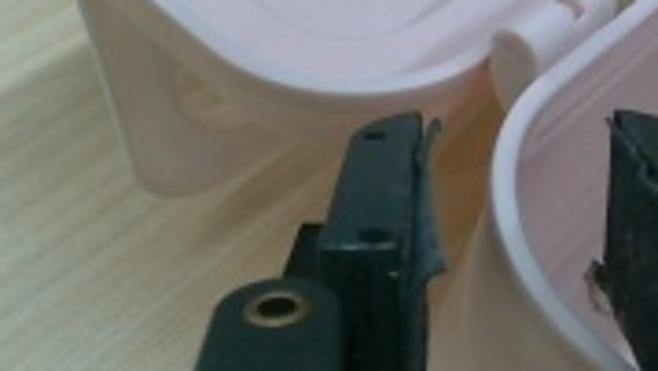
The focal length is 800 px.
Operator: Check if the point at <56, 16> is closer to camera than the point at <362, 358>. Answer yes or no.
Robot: no
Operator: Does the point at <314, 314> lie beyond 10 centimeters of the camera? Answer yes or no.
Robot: no
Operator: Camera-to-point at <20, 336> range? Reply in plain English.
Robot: 21.3 centimeters or so.
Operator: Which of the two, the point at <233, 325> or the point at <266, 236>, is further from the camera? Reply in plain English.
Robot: The point at <266, 236> is the farther one.
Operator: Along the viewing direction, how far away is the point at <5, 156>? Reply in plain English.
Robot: Roughly 24.0 centimeters from the viewpoint.
